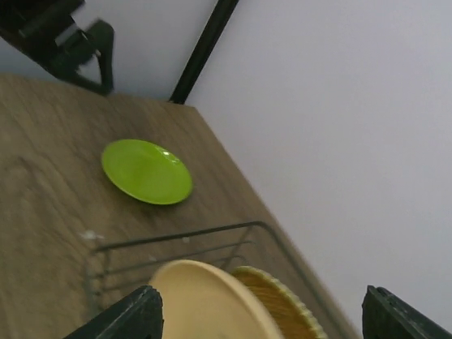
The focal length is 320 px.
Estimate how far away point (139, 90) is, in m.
0.783
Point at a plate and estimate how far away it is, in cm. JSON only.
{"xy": [147, 171], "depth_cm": 54.9}
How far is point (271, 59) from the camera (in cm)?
65.7
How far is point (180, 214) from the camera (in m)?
0.527
